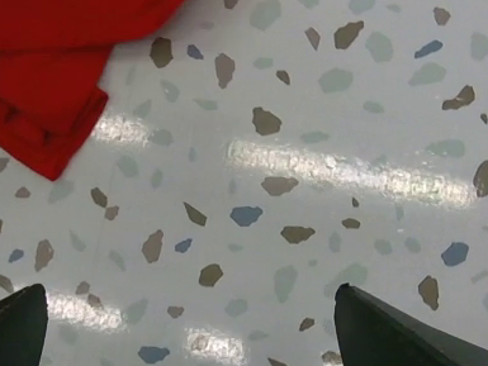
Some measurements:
whats the distance gripper tips -> the red cloth seen at (x=10, y=15)
1: 0.337 meters
2: 0.152 meters
3: 0.226 meters
3: 0.226 meters
